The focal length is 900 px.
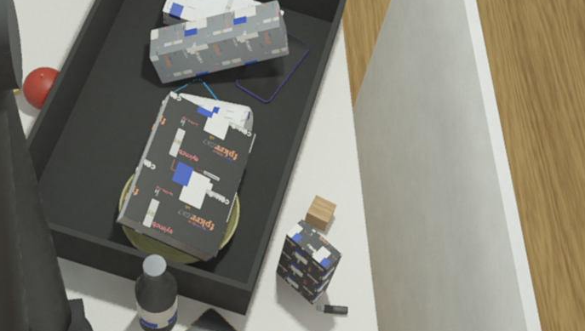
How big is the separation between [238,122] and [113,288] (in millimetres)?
329

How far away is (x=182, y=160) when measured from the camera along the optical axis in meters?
1.359

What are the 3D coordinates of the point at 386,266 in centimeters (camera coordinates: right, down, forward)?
(21.9, 23.7, 210.5)

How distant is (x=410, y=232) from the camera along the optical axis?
1.890 m

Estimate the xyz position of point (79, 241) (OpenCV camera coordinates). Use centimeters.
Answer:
(-31.5, 11.2, 133.2)

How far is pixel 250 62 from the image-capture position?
1543 millimetres

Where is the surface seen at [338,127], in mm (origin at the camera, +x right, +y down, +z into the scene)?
(81, -68, 1592)

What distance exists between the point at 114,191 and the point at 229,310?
278 mm

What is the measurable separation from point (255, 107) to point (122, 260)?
0.389 meters

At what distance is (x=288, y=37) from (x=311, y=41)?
44 mm

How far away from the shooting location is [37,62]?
1581 millimetres

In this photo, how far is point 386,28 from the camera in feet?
6.803

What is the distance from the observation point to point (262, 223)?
1.490 m

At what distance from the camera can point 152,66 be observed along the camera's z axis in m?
1.600

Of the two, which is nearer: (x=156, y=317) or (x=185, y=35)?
(x=156, y=317)

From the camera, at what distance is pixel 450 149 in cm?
161.2

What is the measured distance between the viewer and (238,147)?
1.413m

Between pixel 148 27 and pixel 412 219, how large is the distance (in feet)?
2.191

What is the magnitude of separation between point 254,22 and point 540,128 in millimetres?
1407
